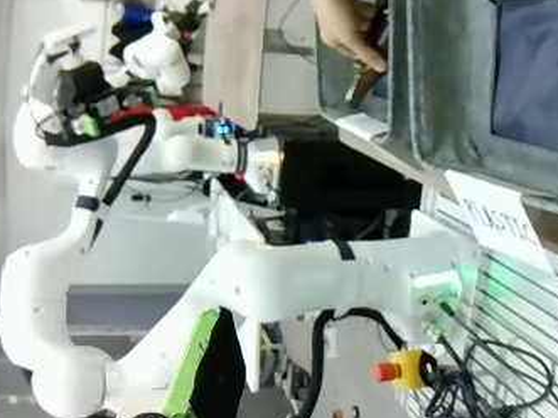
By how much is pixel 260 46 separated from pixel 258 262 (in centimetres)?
116.9

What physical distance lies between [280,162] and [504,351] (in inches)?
50.13

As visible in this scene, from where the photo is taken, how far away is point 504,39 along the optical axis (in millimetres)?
630

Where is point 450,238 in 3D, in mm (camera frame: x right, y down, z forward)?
(285, 51, 999)

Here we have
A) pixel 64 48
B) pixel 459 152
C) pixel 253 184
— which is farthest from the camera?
pixel 253 184

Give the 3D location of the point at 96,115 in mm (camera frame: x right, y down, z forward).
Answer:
(-261, -128, 845)

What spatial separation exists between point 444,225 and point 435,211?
0.043m

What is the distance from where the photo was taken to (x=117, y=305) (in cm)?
537.0

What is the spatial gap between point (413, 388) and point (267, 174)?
3.645ft

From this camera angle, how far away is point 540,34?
574mm

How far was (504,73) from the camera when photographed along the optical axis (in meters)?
0.637

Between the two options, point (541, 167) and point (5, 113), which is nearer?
point (541, 167)

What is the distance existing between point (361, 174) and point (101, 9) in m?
3.601

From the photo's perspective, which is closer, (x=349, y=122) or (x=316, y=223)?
(x=349, y=122)

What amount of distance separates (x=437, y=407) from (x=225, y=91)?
1.707m

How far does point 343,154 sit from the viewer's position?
6.950 ft

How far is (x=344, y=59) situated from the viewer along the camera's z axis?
39.08 inches

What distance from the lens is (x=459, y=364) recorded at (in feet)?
3.145

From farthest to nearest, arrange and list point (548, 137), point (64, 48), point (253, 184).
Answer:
point (253, 184), point (64, 48), point (548, 137)

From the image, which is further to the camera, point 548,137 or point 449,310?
point 449,310

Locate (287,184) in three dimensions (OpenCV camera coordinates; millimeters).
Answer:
(27, -82, 2088)

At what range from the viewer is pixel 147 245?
542.0 cm

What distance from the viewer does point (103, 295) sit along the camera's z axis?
5.484 meters
